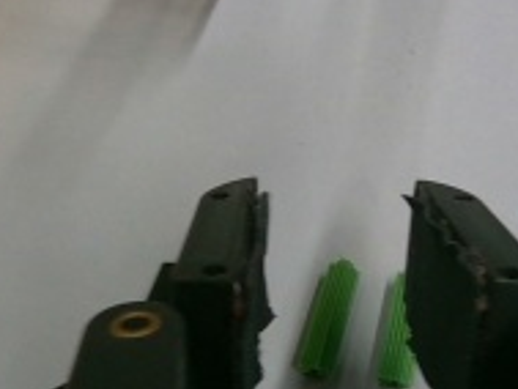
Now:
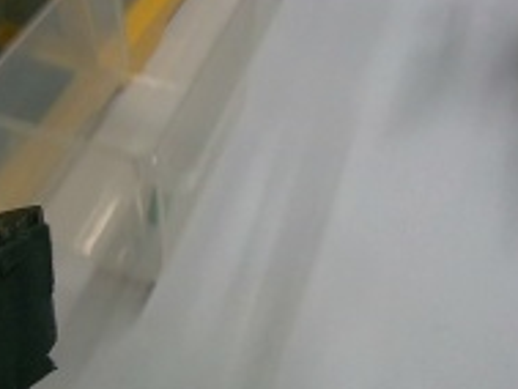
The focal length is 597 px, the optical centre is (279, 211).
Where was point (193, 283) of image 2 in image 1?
[269, 8]
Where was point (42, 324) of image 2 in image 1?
on the gripper
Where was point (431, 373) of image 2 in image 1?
out of view
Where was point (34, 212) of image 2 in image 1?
on the gripper
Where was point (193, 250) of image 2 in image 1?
out of view
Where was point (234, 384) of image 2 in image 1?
[359, 135]
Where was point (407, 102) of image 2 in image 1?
out of view
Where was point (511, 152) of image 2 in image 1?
out of view
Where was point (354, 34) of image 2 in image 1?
out of view
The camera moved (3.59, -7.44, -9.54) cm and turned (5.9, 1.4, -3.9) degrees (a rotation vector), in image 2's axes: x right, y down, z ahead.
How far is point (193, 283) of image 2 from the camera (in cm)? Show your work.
In image 1: (269, 8)
Lens distortion: small
Without the rotation = (269, 8) rotated by (-5.9, -1.4, 3.9) degrees = (266, 74)
Disparity in y = 74 - 283 = -209 px
Pixels from centre = 74 - 211 = -137 px
Depth = (focal length * move down - pixels from centre * move ahead) / disparity = (597 * (-7.44) - (-137) * (-9.54)) / (-209) = (-4441.68 - 1306.98) / (-209) = -5748.66 / (-209) = 27.5 cm
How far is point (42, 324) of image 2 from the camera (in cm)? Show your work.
In image 1: it moves with the camera, so can't triangulate
Estimated depth: about 8.4 cm
